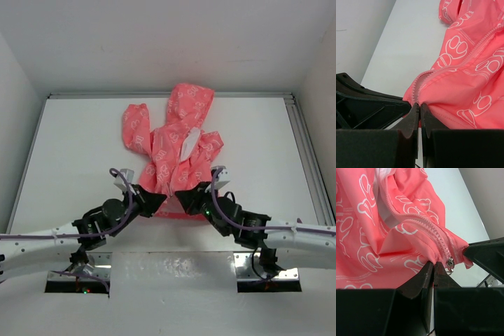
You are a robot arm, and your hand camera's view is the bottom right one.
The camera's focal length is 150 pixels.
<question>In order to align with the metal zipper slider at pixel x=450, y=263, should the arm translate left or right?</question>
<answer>Right</answer>
